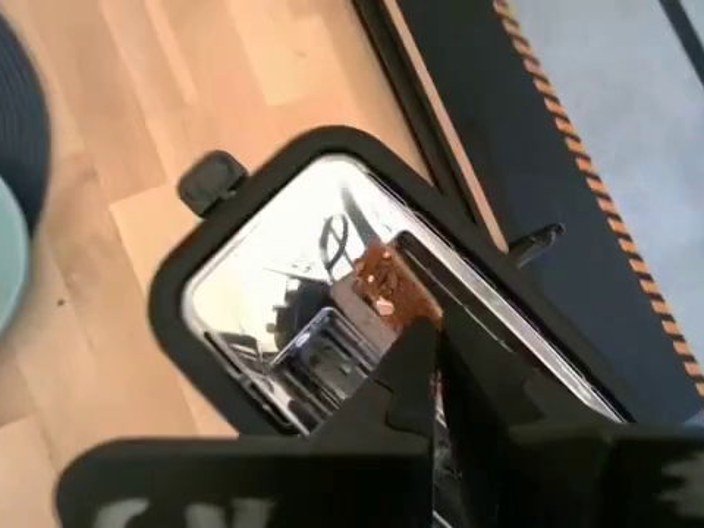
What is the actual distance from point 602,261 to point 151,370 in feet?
3.918

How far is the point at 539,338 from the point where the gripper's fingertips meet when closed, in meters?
0.114

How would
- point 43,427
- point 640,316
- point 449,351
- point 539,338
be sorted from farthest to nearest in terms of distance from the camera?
point 640,316
point 43,427
point 539,338
point 449,351

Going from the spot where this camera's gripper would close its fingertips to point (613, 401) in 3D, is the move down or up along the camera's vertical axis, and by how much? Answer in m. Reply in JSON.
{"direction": "down", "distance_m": 0.042}

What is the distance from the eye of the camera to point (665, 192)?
1.320m

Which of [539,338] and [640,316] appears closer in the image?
[539,338]

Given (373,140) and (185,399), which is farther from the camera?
(185,399)

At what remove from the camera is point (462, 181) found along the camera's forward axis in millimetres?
387

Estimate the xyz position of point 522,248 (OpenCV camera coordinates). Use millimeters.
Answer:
(132, -12, 358)

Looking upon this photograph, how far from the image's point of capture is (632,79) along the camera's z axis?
1.362 m

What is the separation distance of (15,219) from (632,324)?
1324 mm

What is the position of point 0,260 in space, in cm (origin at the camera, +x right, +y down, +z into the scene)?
(-25.1, -0.3, 35.2)

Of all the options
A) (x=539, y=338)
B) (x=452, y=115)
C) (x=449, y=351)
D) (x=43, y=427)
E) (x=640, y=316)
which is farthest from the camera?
(x=640, y=316)

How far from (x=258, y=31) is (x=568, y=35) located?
4.242 ft

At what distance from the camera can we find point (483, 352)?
0.265ft

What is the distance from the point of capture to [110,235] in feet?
1.204

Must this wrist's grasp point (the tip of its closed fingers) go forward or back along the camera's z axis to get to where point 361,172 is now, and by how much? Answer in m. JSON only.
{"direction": "forward", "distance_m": 0.096}

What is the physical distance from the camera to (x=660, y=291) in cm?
127.8

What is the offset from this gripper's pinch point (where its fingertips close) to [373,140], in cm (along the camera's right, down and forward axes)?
(-0.7, -7.3, 10.1)

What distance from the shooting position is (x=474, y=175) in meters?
0.391

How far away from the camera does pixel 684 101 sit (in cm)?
136.8

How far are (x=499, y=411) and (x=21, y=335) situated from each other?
15.28 inches

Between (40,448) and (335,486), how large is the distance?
393 millimetres

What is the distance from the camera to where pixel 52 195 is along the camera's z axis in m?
0.367

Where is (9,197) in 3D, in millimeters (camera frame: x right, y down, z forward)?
(-247, -48, 355)

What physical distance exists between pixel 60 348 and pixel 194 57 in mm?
246

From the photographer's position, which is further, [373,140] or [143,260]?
[143,260]
